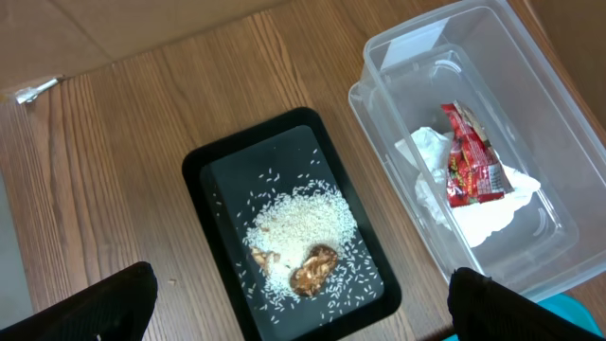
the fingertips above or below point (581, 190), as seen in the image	below
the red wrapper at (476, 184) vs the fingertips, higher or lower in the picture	higher
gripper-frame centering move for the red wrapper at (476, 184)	right 203 millimeters, down 99 millimeters
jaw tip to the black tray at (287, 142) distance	337 millimeters
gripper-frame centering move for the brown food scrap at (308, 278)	right 5 millimeters, down 214 millimeters
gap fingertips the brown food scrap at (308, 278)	301 millimeters
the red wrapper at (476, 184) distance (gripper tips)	334 millimeters
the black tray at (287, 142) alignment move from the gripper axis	left 23 millimeters, down 78 millimeters
